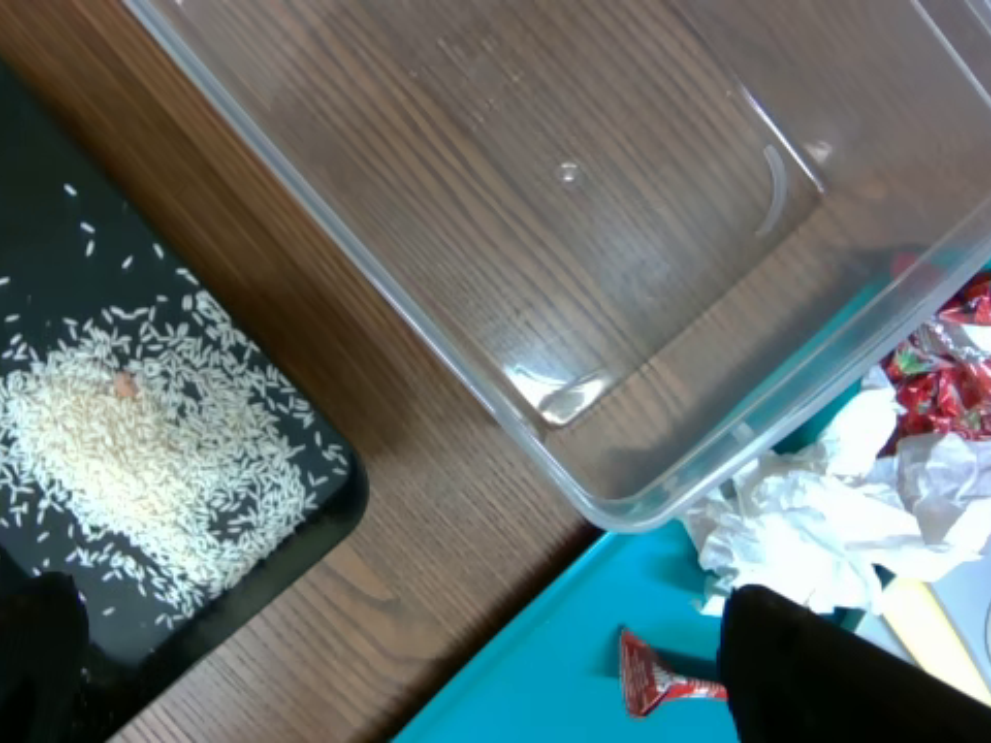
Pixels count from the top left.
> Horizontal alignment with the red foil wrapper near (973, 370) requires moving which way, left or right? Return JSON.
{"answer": "right"}
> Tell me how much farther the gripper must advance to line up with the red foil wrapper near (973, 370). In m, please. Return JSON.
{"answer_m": 0.165}
